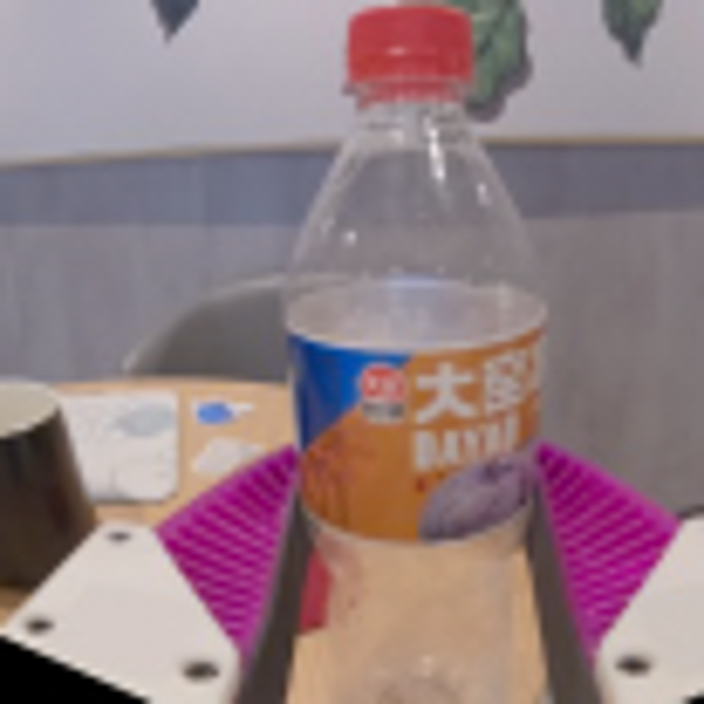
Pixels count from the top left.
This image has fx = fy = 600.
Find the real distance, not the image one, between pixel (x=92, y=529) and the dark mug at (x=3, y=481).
2.6 inches.

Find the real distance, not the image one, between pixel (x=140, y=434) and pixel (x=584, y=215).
42.9 inches.

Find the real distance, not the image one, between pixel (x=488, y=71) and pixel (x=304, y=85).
15.5 inches.

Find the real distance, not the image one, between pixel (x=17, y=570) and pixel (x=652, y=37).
54.1 inches.

